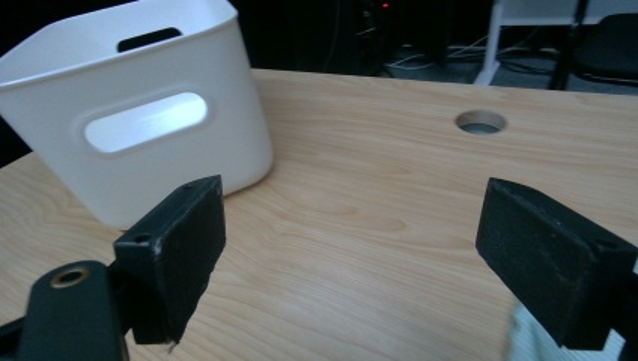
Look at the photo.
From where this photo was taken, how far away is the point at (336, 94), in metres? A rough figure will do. 0.45 metres
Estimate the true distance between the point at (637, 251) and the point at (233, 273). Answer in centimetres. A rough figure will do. 23 centimetres
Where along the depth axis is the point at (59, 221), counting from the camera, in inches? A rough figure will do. 13 inches
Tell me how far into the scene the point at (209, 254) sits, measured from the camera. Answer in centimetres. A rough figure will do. 9 centimetres
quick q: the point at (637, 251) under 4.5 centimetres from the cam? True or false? False
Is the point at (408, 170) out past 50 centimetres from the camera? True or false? False
